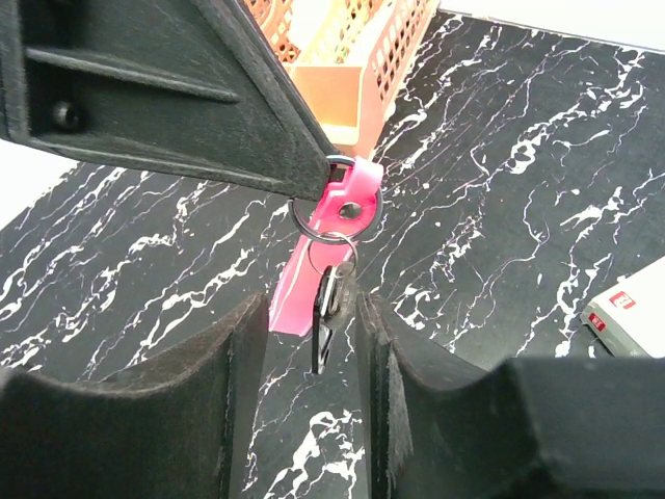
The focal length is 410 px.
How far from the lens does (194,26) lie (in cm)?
10.2

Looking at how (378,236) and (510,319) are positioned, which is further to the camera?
(378,236)

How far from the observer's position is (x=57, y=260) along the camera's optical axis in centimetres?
53.1

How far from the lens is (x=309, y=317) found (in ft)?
0.54

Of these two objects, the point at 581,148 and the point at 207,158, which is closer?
the point at 207,158

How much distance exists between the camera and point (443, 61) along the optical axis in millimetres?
504

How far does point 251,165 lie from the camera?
118 mm

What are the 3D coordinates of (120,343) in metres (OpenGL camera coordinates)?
(-0.228, -0.096, -0.434)

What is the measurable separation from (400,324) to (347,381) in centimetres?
25.4

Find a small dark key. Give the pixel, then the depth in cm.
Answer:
[326, 312], 14.4 cm

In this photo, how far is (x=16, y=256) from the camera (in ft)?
1.84

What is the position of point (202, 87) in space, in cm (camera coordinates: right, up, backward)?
(-3.4, 4.3, -10.7)

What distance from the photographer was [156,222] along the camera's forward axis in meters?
0.51

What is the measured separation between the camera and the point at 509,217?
14.79 inches

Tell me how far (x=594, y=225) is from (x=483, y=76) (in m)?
0.23

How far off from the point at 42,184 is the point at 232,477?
0.70 m

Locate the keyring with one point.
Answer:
(337, 204)

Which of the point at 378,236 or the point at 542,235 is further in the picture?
the point at 378,236

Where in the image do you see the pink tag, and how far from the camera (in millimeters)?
(303, 291), 154 millimeters

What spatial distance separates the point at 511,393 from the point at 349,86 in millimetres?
438
